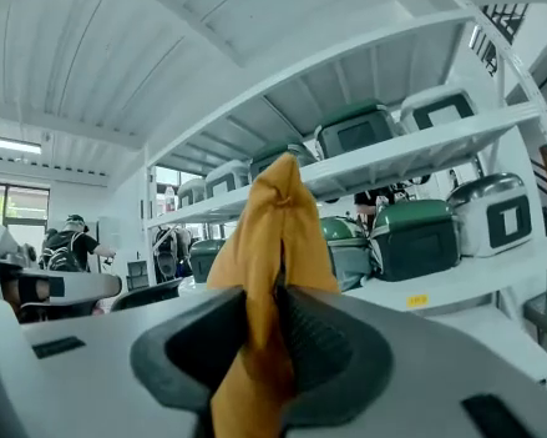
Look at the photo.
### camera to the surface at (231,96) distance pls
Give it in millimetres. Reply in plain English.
The surface at (231,96) lies at roughly 1551 millimetres from the camera.

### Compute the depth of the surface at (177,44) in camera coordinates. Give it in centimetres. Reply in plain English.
The depth of the surface at (177,44) is 107.2 centimetres.

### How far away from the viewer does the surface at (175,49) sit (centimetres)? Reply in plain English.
From where the picture was taken, the surface at (175,49) is about 111.9 centimetres away.

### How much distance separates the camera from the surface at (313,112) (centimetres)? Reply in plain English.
The surface at (313,112) appears at a camera distance of 91.6 centimetres.

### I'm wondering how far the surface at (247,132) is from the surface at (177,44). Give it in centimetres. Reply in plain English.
The real-world distance between the surface at (177,44) and the surface at (247,132) is approximately 115.2 centimetres.

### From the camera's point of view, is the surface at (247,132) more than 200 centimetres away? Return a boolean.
False

